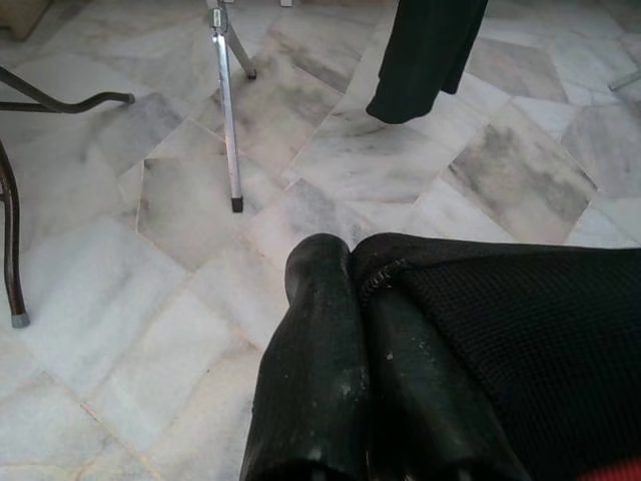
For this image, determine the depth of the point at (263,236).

81.8 cm.

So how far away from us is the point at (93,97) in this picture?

I'd estimate 84.7 cm.

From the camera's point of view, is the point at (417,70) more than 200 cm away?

no

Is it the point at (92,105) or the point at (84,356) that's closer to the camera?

The point at (84,356) is closer.

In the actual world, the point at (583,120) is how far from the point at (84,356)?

Somewhere around 127.4 cm.

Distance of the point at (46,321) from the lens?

Depth: 72.3 cm.

